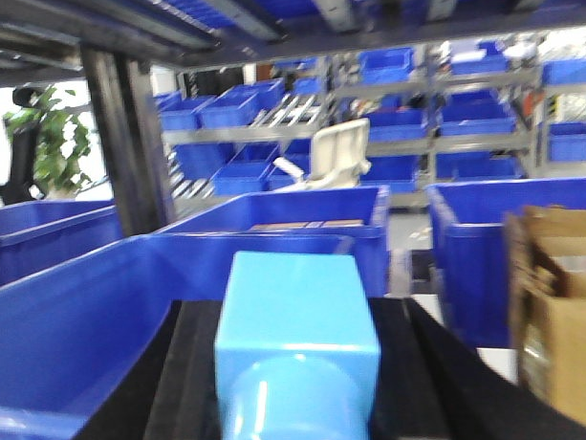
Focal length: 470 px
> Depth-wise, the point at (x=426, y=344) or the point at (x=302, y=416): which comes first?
The point at (x=302, y=416) is the nearer one.
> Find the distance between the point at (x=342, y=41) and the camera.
Depth: 89.0 centimeters.
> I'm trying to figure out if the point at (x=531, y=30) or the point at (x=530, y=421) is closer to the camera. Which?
Looks like the point at (x=530, y=421).
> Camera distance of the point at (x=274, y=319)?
Maybe 9.3 centimeters.
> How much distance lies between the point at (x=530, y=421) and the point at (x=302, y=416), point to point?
Straight line: 3.5 centimeters.
